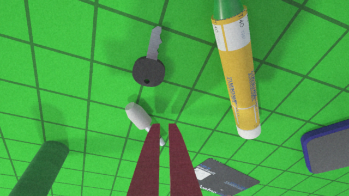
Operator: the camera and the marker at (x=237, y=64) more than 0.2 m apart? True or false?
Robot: false
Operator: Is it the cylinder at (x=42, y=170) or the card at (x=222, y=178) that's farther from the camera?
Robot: the card
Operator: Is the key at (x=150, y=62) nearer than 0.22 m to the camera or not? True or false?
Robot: true
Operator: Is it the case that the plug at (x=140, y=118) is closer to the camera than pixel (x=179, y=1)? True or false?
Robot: false
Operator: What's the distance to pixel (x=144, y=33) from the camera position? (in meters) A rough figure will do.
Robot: 0.11 m
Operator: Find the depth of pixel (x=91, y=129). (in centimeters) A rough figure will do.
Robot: 17 cm
